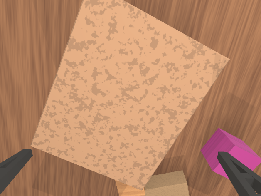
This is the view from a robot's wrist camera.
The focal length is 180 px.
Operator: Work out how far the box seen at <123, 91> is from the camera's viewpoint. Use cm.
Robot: It's 11.2 cm away.
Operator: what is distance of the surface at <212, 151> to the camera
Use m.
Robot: 0.199 m from the camera.
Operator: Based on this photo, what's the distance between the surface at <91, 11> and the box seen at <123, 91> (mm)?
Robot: Around 49 mm, point to point.
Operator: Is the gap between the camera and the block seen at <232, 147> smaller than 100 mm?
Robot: no
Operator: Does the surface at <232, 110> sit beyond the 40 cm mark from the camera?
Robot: no
